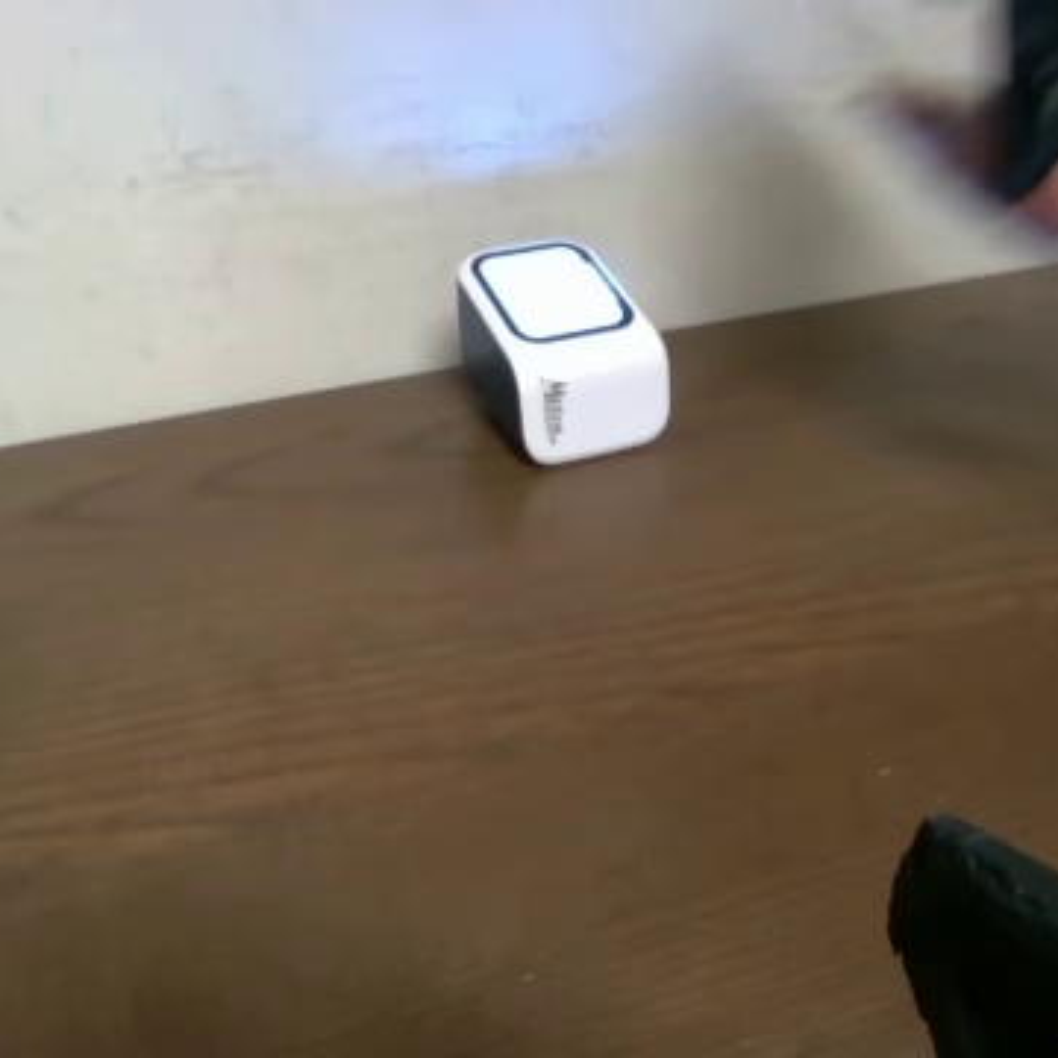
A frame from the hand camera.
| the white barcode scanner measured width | 11 cm |
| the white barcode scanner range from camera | 50 cm |
